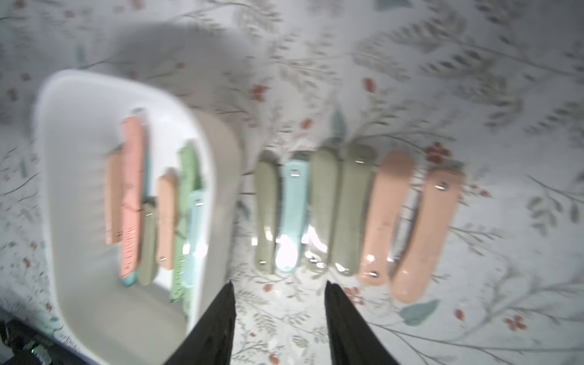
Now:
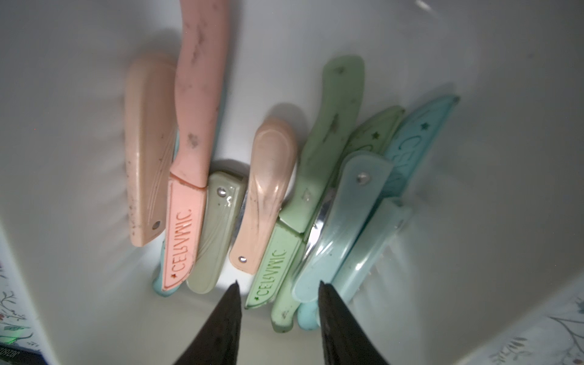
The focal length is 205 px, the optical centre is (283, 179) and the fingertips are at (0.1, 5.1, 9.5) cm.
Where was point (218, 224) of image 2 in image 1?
[147, 233]
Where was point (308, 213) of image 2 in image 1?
[186, 225]
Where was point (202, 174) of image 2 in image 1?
[136, 203]
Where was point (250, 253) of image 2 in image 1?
[166, 254]
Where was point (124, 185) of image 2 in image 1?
[102, 209]
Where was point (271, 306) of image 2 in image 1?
[182, 299]
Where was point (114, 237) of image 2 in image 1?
[96, 237]
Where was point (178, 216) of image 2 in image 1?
[127, 227]
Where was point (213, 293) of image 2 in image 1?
[149, 286]
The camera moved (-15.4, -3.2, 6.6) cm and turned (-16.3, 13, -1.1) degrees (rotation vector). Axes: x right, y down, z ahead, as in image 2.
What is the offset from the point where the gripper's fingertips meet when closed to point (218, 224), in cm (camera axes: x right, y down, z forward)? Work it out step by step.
In image 1: (147, 233)
Lens distortion: small
With the camera's turn undone = (147, 233) rotated by (16.3, -13, 1.1) degrees = (73, 174)
Disparity in x = 73 − 218 = -145 px
Pixels from centre = 73 − 283 = -210 px
Depth = (focal length × move right − pixels from centre × move ahead) / disparity = (205 × (-15.4) − (-210) × 6.6) / (-145) = (-3157 − (-1386)) / (-145) = -1771 / (-145) = 12.2 cm
Right of the camera ≈ -3.9 cm
Down from the camera ≈ 2.5 cm
Offset = (right, down, depth) − fingertips = (-3.9, 2.5, 12.2) − (0.1, 5.1, 9.5) = (-4.0, -2.6, 2.7) cm
Would closing now pinch that exact spot? no
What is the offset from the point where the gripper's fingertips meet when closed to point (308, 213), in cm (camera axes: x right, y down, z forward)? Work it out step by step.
In image 1: (186, 225)
Lens distortion: small
With the camera's turn undone = (186, 225) rotated by (16.3, -13, 1.1) degrees = (124, 165)
Disparity in x = 124 − 308 = -184 px
Pixels from centre = 124 − 283 = -159 px
Depth = (focal length × move right − pixels from centre × move ahead) / disparity = (205 × (-15.4) − (-159) × 6.6) / (-184) = (-3157 − (-1049.4)) / (-184) = -2107.6 / (-184) = 11.5 cm
Right of the camera = (x − centre x) × depth / focal length = (308 − 283) × 11.5 / 205 = 1.4 cm
Down from the camera = (y − centre y) × depth / focal length = (213 − 179) × 11.5 / 205 = 1.9 cm
Offset = (right, down, depth) − fingertips = (1.4, 1.9, 11.5) − (0.1, 5.1, 9.5) = (1.3, -3.2, 2.0) cm
Would closing now pinch that exact spot? no
